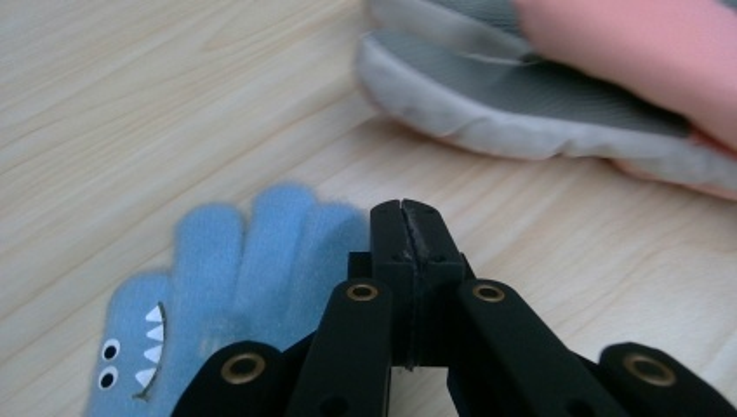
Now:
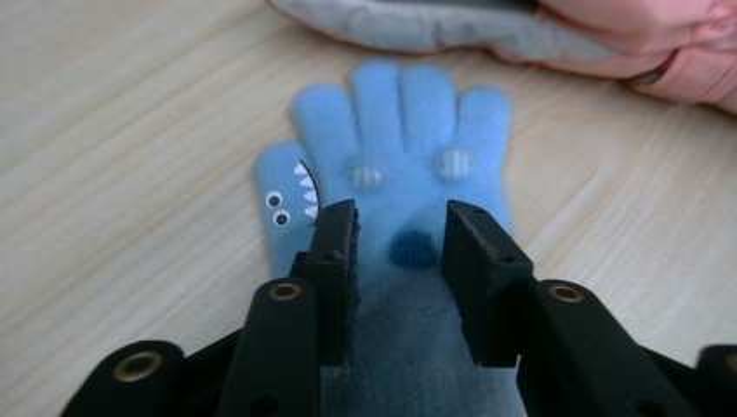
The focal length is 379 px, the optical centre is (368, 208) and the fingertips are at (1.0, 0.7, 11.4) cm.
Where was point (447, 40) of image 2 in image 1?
[570, 153]
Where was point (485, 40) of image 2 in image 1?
[617, 157]
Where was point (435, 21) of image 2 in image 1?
[567, 138]
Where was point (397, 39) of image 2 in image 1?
[516, 149]
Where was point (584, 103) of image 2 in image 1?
[717, 227]
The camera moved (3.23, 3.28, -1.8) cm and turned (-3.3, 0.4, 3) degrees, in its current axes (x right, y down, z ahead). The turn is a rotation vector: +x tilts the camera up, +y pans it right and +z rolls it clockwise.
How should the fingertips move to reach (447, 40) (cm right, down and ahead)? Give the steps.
In image 1: (570, 153)
Lens distortion: small
With the camera's turn undone = (570, 153) rotated by (3.3, -0.4, -3) degrees = (565, 120)
Shift in x = 565 − 447 = 118 px
Pixels from centre = 565 − 368 = 197 px
Depth = (focal length × move right − pixels from centre × move ahead) ÷ shift = (379 × 3.23 − 197 × (-1.8)) ÷ 118 = (1224.17 − (-354.6)) ÷ 118 = 1578.77 ÷ 118 = 13.4 cm
Right of the camera = (x − centre x) × depth ÷ focal length = (447 − 368) × 13.4 ÷ 379 = 2.8 cm
Down from the camera = (y − centre y) × depth ÷ focal length = (40 − 208) × 13.4 ÷ 379 = -5.9 cm
From the fingertips = (right, down, depth) − fingertips = (2.8, -5.9, 13.4) − (1.0, 0.7, 11.4) = (1.8, -6.6, 2.0) cm
Would closing now pinch that exact spot? no
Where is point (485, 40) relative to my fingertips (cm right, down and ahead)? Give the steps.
In image 1: (617, 157)
Lens distortion: small
With the camera's turn undone = (617, 157) rotated by (3.3, -0.4, -3) degrees = (612, 122)
Shift in x = 612 − 485 = 127 px
Pixels from centre = 612 − 368 = 244 px
Depth = (focal length × move right − pixels from centre × move ahead) ÷ shift = (379 × 3.23 − 244 × (-1.8)) ÷ 127 = (1224.17 − (-439.2)) ÷ 127 = 1663.37 ÷ 127 = 13.1 cm
Right of the camera = (x − centre x) × depth ÷ focal length = (485 − 368) × 13.1 ÷ 379 = 4.0 cm
Down from the camera = (y − centre y) × depth ÷ focal length = (40 − 208) × 13.1 ÷ 379 = -5.8 cm
From the fingertips = (right, down, depth) − fingertips = (4.0, -5.8, 13.1) − (1.0, 0.7, 11.4) = (3.0, -6.5, 1.7) cm
Would closing now pinch that exact spot? no
